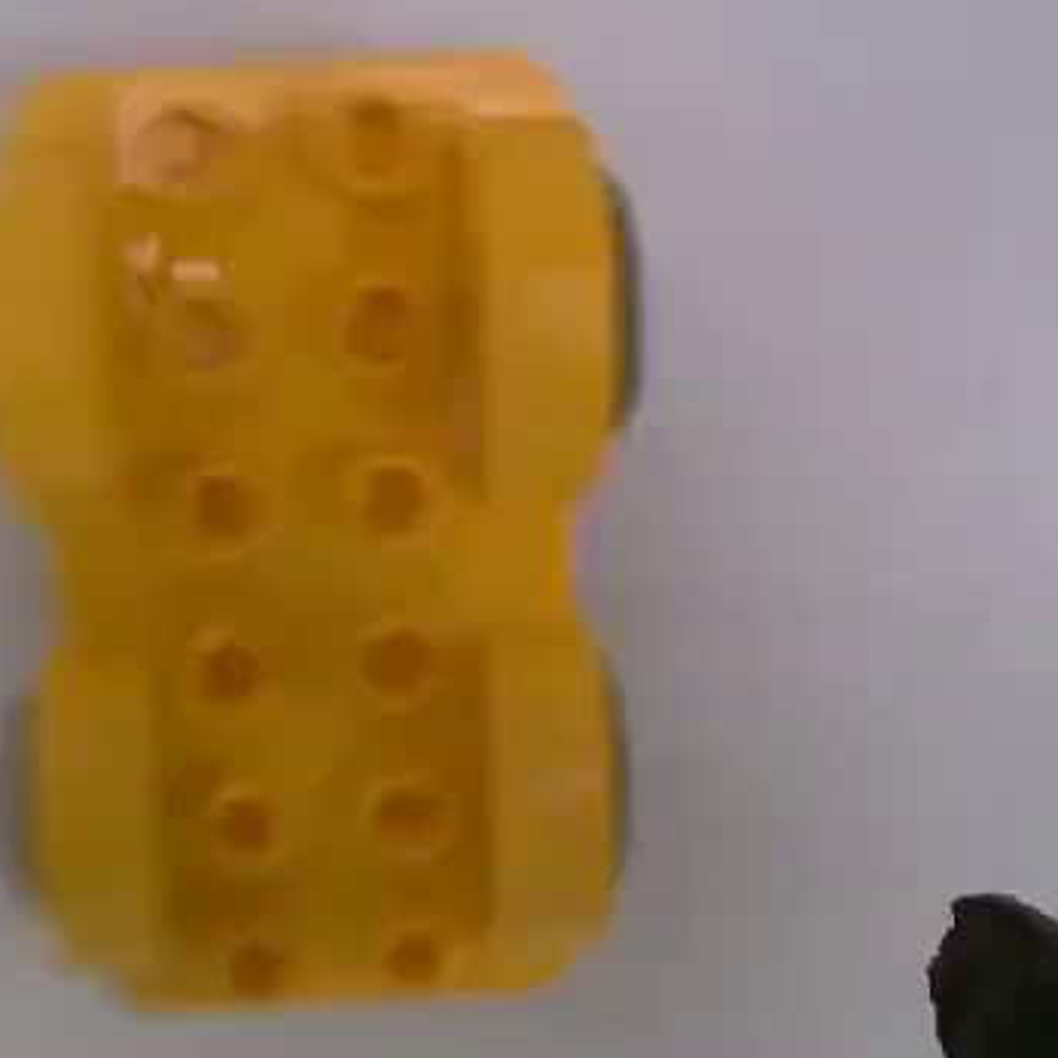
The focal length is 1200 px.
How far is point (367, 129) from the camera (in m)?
0.10
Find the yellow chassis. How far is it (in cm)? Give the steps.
Position in the image: (306, 559)
Edges: (278, 58), (340, 1001)
Size in the image = sqrt((340 - 278)**2 + (1001 - 58)**2) = 945 px
Physical size ~ 9.3 cm
Depth = focal length * physical size / size in the image = 1200 * 9.3 / 945 = 11.8 cm
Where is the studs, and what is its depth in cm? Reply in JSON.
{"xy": [394, 663], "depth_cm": 11.7}
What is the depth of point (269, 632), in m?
0.12
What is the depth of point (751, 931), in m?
0.15
